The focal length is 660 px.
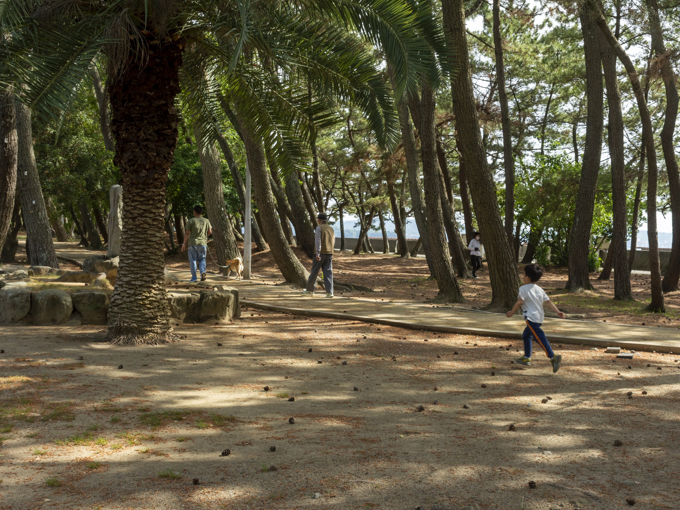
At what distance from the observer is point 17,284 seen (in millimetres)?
11436

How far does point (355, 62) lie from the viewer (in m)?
10.4

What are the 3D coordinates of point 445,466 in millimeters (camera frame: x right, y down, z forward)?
(770, 1544, 4764)

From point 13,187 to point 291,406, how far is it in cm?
890

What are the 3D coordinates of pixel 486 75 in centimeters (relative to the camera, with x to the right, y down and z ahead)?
(683, -833, 3037)

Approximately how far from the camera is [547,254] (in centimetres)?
2887

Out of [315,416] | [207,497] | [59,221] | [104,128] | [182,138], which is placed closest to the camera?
[207,497]

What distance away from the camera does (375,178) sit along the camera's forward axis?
34728 millimetres

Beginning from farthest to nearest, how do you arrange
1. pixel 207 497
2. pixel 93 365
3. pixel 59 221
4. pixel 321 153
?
1. pixel 59 221
2. pixel 321 153
3. pixel 93 365
4. pixel 207 497

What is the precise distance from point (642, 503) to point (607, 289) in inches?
695

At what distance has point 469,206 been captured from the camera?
27261 mm

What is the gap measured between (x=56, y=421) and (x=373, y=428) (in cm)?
276

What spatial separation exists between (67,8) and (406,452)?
7.45 metres

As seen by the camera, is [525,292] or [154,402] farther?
[525,292]

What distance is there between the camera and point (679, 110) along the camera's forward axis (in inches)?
1288

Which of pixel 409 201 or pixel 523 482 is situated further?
pixel 409 201

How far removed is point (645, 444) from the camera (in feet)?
17.5

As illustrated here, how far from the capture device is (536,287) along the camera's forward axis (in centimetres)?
827

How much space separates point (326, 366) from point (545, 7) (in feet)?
51.5

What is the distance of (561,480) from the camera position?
4498 millimetres

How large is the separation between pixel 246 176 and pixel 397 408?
13374 mm

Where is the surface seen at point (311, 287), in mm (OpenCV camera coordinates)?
(-656, 763, 15368)

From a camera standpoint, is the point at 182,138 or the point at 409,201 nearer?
the point at 182,138
